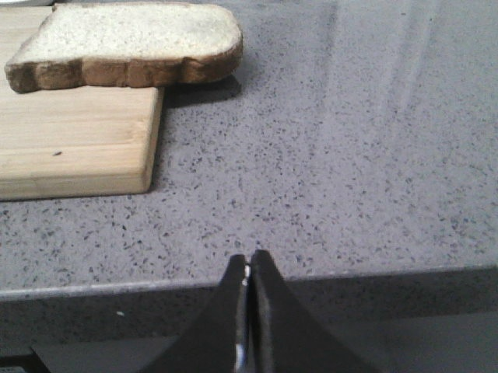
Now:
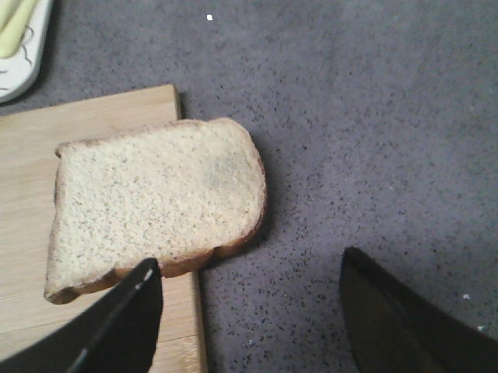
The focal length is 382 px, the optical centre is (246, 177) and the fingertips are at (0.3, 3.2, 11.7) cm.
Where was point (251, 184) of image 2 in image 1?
[227, 34]
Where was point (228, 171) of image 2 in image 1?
[208, 26]
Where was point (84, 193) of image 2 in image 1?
[69, 25]
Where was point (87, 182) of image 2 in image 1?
[75, 21]
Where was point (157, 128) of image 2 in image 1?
[150, 4]
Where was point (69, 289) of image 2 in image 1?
[31, 66]
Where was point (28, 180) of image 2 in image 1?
[18, 35]
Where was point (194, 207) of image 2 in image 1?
[170, 38]
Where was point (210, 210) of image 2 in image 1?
[185, 41]
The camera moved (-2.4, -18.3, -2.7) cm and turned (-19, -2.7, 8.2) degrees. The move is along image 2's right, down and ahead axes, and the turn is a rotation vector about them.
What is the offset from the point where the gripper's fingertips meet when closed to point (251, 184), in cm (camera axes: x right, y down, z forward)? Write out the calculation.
In image 1: (227, 34)
Lens distortion: small
Corrected for the turn = (227, 34) rotated by (19, 2.7, -8.2) degrees = (208, -133)
Disparity in y = -133 - 184 = -317 px
Pixels from centre = -133 - 177 = -310 px
Depth = (focal length × move down - pixels from centre × move ahead) / disparity = (382 × (-18.3) - (-310) × (-2.7)) / (-317) = (-6990.6 - 837) / (-317) = -7827.6 / (-317) = 24.7 cm
Right of the camera = (x - centre x) × depth / focal length = (251 - 246) × 24.7 / 382 = 0.3 cm
Down from the camera = (y - centre y) × depth / focal length = (184 - 177) × 24.7 / 382 = 0.5 cm
Offset = (right, down, depth) - fingertips = (0.3, 0.5, 24.7) - (0.3, 3.2, 11.7) = (0.0, -2.7, 13.0) cm
Between the fingers? no
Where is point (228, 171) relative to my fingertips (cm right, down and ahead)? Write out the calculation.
In image 1: (208, 26)
Lens distortion: small
Corrected for the turn = (208, 26) rotated by (19, 2.7, -8.2) degrees = (184, -140)
Disparity in y = -140 - 171 = -311 px
Pixels from centre = -140 - 177 = -317 px
Depth = (focal length × move down - pixels from centre × move ahead) / disparity = (382 × (-18.3) - (-317) × (-2.7)) / (-311) = (-6990.6 - 855.9) / (-311) = -7846.5 / (-311) = 25.2 cm
Right of the camera = (x - centre x) × depth / focal length = (228 - 246) × 25.2 / 382 = -1.2 cm
Down from the camera = (y - centre y) × depth / focal length = (171 - 177) × 25.2 / 382 = -0.4 cm
Offset = (right, down, depth) - fingertips = (-1.2, -0.4, 25.2) - (0.3, 3.2, 11.7) = (-1.5, -3.6, 13.5) cm
Between the fingers? no
